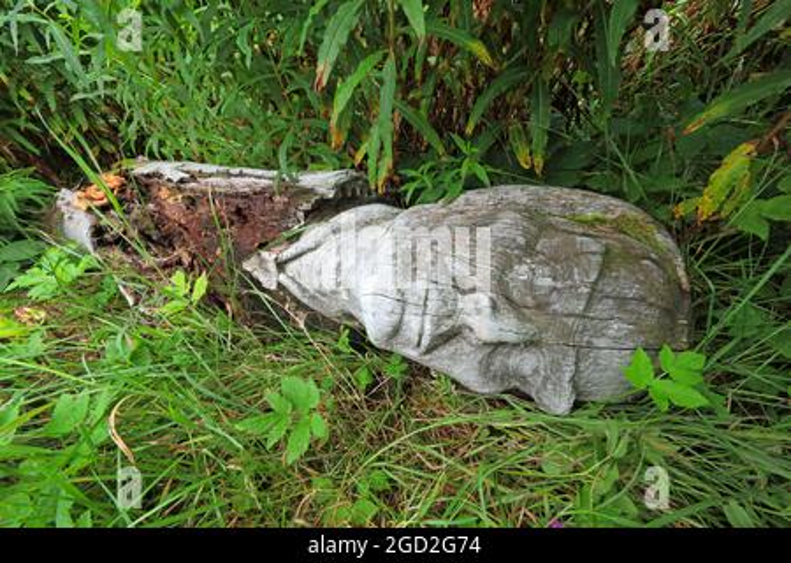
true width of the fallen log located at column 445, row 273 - 22 cm
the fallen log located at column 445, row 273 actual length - 83 cm
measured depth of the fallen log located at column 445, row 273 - 86 cm
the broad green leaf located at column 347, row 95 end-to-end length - 12 cm
